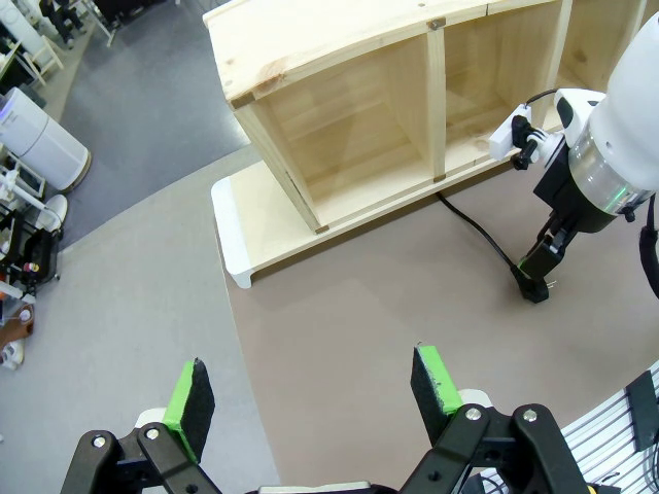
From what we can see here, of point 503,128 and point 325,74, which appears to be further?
point 325,74

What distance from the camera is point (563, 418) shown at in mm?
412

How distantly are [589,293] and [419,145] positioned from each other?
1.135 feet

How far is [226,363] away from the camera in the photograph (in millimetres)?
1485

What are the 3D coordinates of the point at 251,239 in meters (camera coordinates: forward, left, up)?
(0.581, 0.122, 0.021)

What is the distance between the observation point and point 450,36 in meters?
0.480

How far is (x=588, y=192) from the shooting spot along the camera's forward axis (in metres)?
0.267

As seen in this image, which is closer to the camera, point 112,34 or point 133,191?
point 133,191

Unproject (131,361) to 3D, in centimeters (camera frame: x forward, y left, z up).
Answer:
(160.7, 97.3, -53.8)

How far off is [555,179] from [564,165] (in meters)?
0.022

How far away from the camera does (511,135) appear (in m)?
0.329

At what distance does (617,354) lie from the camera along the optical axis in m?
0.420

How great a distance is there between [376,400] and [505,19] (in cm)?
57.6

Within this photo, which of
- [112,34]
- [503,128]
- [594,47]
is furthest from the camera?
[112,34]

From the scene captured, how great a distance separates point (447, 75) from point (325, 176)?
0.269 meters

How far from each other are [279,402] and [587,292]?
495 millimetres

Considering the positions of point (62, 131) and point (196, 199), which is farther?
point (62, 131)

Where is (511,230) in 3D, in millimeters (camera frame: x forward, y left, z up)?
(536, -284, 35)

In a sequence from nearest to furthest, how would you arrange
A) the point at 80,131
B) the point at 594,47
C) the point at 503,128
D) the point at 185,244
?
the point at 503,128 → the point at 594,47 → the point at 185,244 → the point at 80,131

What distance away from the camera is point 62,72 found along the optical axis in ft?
11.136

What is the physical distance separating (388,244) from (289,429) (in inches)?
12.58

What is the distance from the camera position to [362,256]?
579 millimetres

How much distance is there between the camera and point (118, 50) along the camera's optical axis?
3.035 m
